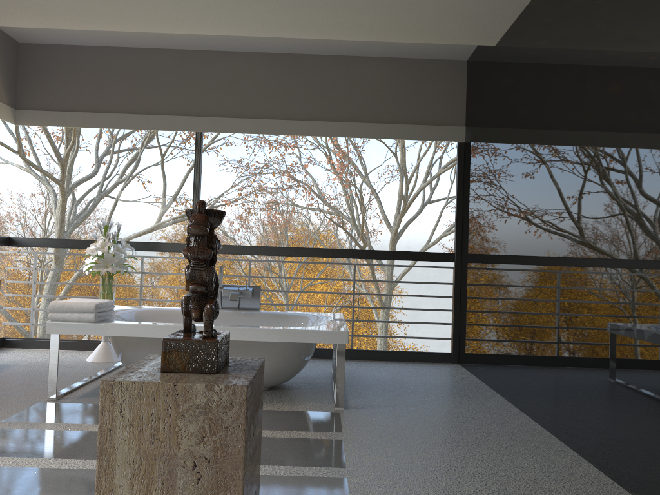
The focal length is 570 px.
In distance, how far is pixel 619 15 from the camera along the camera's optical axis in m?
2.70

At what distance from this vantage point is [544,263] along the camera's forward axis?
11.5 feet

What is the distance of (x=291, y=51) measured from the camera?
18.4 ft

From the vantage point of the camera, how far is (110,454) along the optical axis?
112 centimetres

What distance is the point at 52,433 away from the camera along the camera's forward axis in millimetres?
2989

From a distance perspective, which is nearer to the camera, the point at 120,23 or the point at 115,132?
the point at 120,23

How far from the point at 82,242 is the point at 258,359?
187 inches

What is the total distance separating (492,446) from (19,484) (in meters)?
2.24

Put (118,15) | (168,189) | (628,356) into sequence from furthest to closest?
(168,189), (118,15), (628,356)

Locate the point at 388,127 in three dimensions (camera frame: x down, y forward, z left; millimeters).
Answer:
(-1129, 5636, -582)

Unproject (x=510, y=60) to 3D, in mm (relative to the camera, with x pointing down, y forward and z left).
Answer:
(-1361, 4300, -1360)

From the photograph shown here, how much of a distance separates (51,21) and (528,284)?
163 inches

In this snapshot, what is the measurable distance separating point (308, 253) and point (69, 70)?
296 centimetres

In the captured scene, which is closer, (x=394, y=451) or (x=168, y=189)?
(x=394, y=451)

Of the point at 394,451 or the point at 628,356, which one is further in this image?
the point at 394,451

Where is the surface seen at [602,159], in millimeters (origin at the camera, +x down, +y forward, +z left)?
(-404, 2804, -1339)

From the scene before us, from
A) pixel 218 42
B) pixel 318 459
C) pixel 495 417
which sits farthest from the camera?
pixel 218 42

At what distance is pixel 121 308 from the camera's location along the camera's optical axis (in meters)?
4.72

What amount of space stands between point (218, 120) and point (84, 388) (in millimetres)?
2817

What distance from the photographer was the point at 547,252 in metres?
3.46

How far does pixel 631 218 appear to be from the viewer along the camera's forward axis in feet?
8.26

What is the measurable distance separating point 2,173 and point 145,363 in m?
7.45

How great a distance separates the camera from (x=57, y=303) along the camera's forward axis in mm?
3673
